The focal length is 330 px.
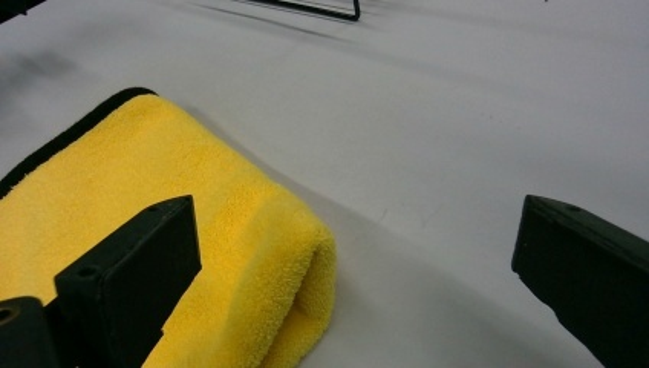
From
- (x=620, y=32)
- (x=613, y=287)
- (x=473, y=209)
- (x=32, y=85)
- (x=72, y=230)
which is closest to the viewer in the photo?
(x=613, y=287)

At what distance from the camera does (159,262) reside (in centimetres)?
7.5

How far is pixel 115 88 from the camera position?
0.948ft

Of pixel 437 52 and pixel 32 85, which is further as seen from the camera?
pixel 32 85

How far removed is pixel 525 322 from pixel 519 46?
170 millimetres

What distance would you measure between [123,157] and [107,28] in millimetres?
277

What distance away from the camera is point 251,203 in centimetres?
14.6

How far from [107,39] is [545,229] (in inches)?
17.10

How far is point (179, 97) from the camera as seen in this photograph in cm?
25.7

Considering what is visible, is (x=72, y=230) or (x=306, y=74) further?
(x=306, y=74)

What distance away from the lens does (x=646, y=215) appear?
0.13 metres

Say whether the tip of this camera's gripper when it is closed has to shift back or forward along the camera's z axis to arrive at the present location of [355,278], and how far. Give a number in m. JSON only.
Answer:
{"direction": "forward", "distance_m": 0.030}

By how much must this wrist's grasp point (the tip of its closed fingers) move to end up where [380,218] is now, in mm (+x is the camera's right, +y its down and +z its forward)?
(18, 10, 45)

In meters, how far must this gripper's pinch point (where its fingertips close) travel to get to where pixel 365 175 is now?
0.06

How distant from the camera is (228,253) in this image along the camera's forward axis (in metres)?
0.14

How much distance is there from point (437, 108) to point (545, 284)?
0.13 meters

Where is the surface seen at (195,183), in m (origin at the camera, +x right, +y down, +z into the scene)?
(-0.065, 0.000, 0.168)

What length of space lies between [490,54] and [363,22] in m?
0.10

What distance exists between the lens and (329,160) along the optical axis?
0.609ft

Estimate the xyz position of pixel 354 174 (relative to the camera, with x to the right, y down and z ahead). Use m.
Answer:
(0.016, -0.005, 0.176)

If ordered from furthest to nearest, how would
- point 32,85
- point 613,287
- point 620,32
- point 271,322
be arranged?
1. point 32,85
2. point 620,32
3. point 271,322
4. point 613,287

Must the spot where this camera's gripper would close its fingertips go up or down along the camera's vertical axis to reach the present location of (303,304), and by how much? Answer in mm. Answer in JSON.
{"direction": "down", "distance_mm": 39}

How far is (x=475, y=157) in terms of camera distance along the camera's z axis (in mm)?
166

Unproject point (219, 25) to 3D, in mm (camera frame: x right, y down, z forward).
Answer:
(-99, -151, 315)

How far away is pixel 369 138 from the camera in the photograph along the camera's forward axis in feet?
0.62

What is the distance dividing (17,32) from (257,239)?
528mm

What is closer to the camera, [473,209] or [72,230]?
[473,209]
